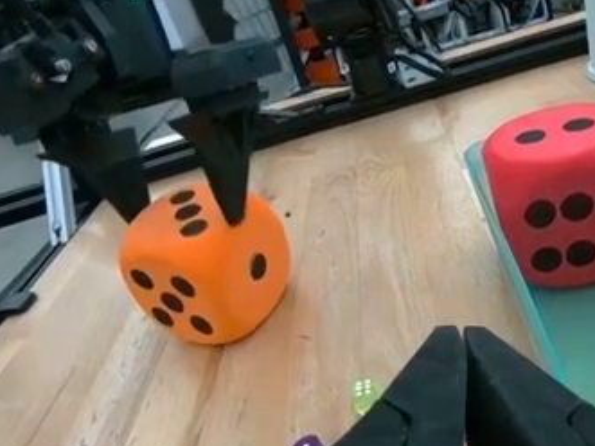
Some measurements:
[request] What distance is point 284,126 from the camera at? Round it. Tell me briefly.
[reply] The camera sees point 284,126 at a depth of 69 cm.
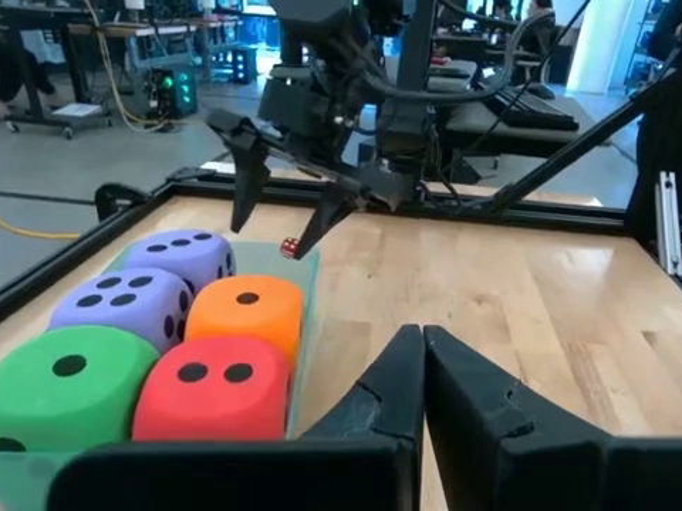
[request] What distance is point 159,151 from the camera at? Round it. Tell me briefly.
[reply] The camera sees point 159,151 at a depth of 375 cm.
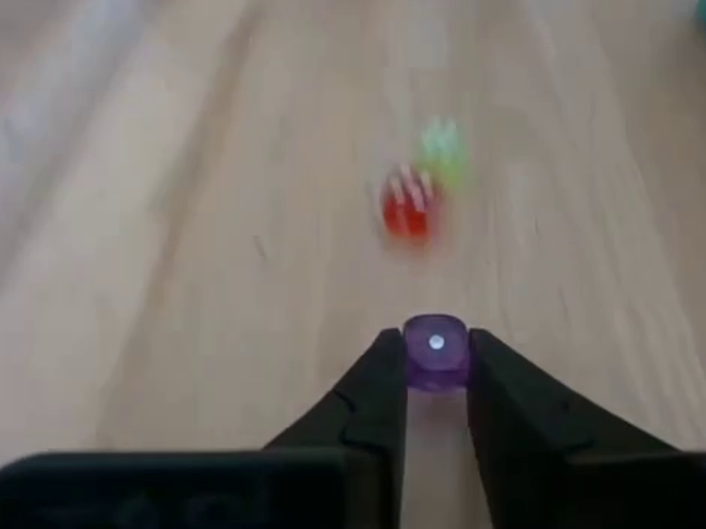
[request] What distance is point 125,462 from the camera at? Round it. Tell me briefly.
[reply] The camera sees point 125,462 at a depth of 4 cm.
